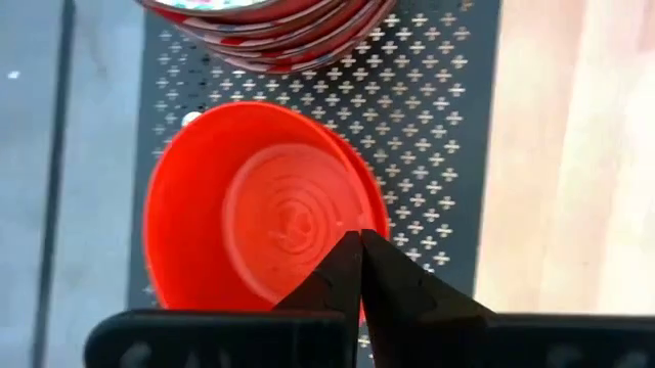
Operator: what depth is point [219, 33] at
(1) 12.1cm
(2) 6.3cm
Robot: (1) 12.1cm
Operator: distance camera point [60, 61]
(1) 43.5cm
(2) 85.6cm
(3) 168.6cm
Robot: (1) 43.5cm
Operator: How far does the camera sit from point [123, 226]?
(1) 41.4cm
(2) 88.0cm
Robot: (1) 41.4cm
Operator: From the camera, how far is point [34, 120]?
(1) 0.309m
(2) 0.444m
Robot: (2) 0.444m
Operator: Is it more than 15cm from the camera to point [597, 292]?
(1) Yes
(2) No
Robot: (1) Yes
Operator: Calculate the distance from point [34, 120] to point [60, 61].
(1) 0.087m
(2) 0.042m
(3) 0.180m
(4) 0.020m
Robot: (1) 0.087m
